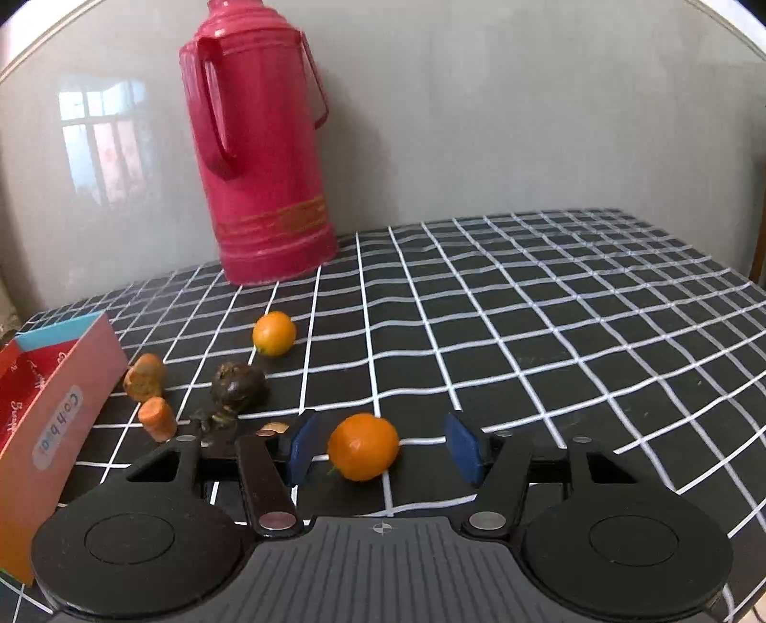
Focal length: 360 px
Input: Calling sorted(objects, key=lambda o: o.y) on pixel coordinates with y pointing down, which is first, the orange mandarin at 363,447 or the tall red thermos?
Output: The tall red thermos
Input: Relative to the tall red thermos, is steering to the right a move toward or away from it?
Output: Away from
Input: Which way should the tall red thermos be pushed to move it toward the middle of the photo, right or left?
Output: Right
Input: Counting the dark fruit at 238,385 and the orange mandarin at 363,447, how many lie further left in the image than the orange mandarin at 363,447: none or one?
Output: One
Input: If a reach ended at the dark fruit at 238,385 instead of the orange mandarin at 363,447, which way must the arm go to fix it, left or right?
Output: Right
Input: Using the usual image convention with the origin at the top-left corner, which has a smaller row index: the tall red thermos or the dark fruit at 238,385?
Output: The tall red thermos
